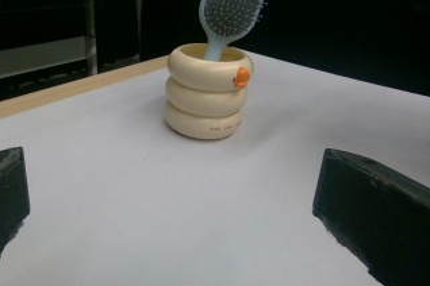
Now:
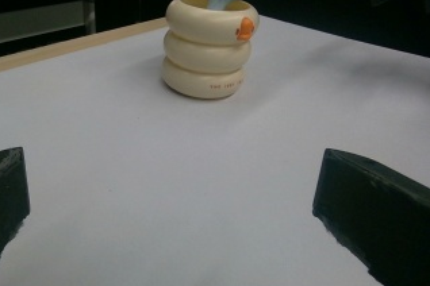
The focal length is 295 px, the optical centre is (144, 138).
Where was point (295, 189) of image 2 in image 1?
[295, 230]
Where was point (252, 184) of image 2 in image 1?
[253, 225]
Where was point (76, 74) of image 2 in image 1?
[83, 117]
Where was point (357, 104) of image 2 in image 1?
[351, 142]
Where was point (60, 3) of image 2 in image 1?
[63, 39]
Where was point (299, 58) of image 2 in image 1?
[293, 96]
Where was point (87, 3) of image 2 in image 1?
[88, 38]
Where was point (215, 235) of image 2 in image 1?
[220, 279]
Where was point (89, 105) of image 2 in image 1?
[96, 148]
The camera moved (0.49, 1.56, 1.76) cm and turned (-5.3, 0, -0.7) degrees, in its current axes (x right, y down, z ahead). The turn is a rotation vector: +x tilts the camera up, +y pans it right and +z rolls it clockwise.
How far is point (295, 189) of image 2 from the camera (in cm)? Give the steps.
Same point in image 1: (295, 230)
Lens distortion: small
With the camera's turn undone = (295, 230) rotated by (5.3, 0, 0.7) degrees = (290, 203)
Disparity in y = 203 - 189 = 14 px
Pixels from centre = 203 - 138 = 65 px
Depth = (focal length * move down - pixels from centre * move ahead) / disparity = (295 * 1.56 - 65 * 1.76) / 14 = (460.2 - 114.4) / 14 = 345.8 / 14 = 24.7 cm
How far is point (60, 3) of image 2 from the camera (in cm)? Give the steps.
Same point in image 1: (63, 39)
Lens distortion: small
With the camera's turn undone = (63, 39) rotated by (5.3, 0, 0.7) degrees = (61, 7)
Disparity in y = 7 - 3 = 4 px, too small to triangulate
Depth: about 175.3 cm
